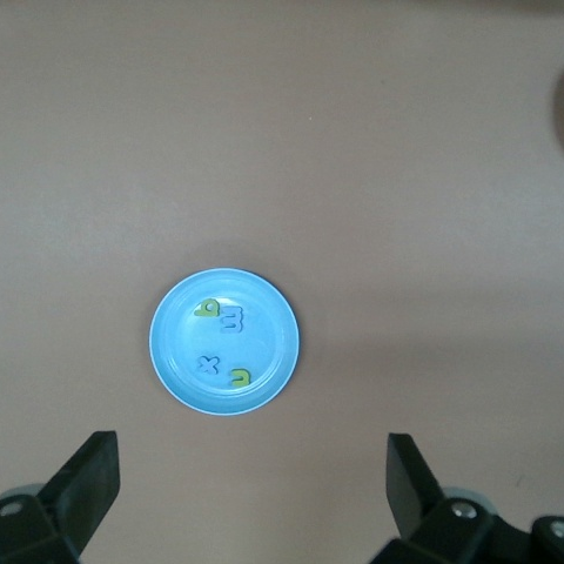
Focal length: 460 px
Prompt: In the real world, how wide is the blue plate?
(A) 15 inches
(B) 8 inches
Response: (B) 8 inches

